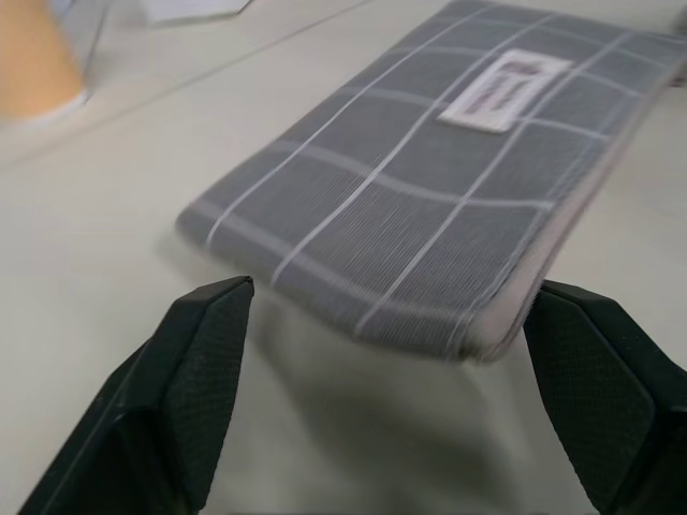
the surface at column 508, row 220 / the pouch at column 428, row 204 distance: 2.3cm.
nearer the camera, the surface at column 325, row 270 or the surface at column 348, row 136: The surface at column 325, row 270.
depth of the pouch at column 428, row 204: 12.1cm.
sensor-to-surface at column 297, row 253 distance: 12.0cm.
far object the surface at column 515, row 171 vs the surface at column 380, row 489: The surface at column 515, row 171.
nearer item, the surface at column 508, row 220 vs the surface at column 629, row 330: The surface at column 629, row 330.
